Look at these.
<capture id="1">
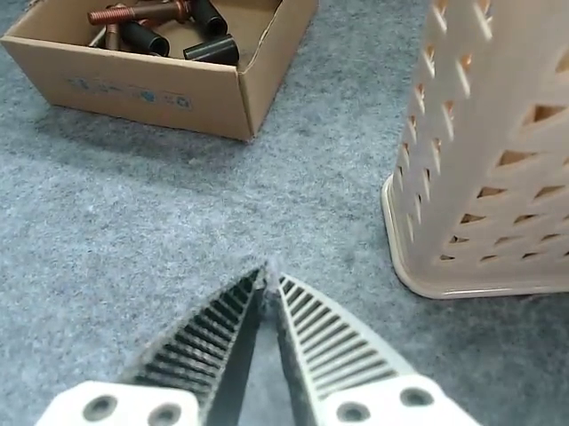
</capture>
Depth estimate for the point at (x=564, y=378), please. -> 6.3 inches
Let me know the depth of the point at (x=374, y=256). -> 7.7 inches
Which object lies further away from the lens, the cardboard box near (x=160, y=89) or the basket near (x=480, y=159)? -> the cardboard box
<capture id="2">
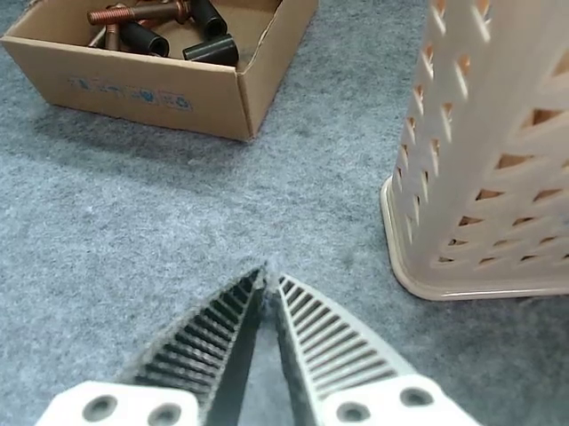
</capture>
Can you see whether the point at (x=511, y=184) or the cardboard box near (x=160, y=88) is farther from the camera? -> the cardboard box near (x=160, y=88)
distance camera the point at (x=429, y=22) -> 5.0 inches
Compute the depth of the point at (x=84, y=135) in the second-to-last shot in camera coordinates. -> 10.1 inches
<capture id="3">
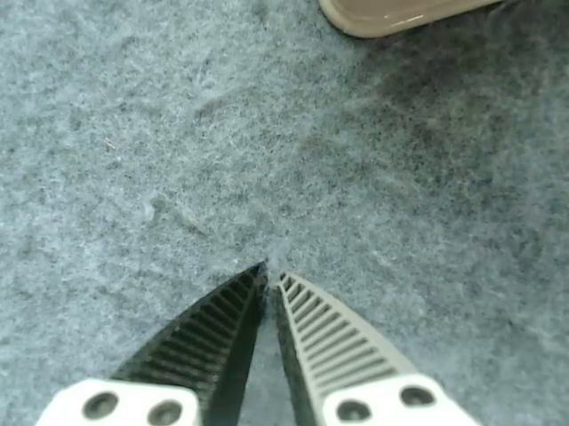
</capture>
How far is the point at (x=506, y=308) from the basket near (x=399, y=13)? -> 3.9 inches
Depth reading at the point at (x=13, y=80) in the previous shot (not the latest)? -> 11.5 inches
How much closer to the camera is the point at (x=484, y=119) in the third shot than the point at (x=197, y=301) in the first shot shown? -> 2.3 inches
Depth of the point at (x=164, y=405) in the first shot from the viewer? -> 2.9 inches
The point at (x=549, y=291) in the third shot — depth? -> 4.9 inches
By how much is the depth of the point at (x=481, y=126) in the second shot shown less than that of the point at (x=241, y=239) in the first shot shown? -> 4.1 inches
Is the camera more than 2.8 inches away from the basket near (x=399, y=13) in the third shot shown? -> yes
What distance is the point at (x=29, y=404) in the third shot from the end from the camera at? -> 6.7 inches
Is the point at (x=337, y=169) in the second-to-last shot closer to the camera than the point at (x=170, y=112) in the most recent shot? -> no
